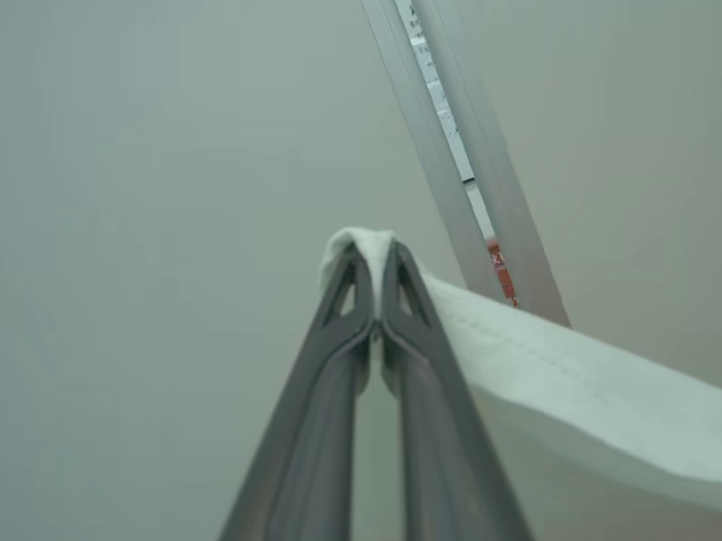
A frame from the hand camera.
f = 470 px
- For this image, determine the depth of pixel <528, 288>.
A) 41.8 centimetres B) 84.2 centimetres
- A) 41.8 centimetres
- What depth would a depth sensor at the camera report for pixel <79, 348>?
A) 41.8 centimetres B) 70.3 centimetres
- A) 41.8 centimetres
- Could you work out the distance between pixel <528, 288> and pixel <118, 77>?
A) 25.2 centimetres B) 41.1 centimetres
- B) 41.1 centimetres
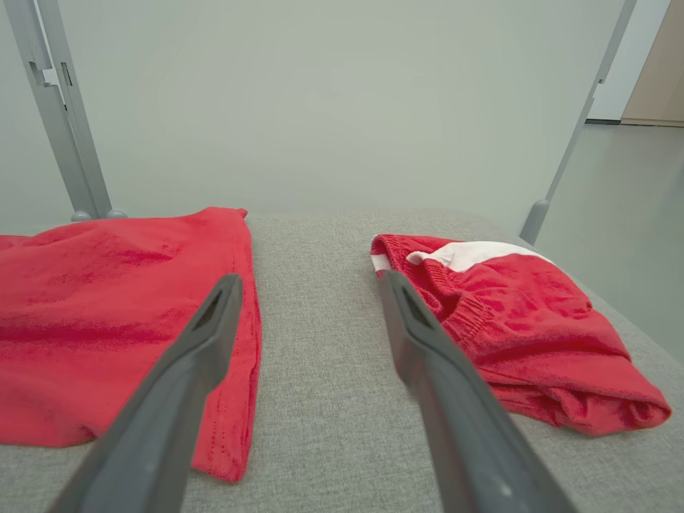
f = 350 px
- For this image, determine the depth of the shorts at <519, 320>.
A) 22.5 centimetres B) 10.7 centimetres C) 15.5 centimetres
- A) 22.5 centimetres
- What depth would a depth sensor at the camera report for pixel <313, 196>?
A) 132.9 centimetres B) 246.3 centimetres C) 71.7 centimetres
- C) 71.7 centimetres
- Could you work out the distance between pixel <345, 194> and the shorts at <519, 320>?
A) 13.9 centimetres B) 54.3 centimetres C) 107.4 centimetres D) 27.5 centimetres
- B) 54.3 centimetres
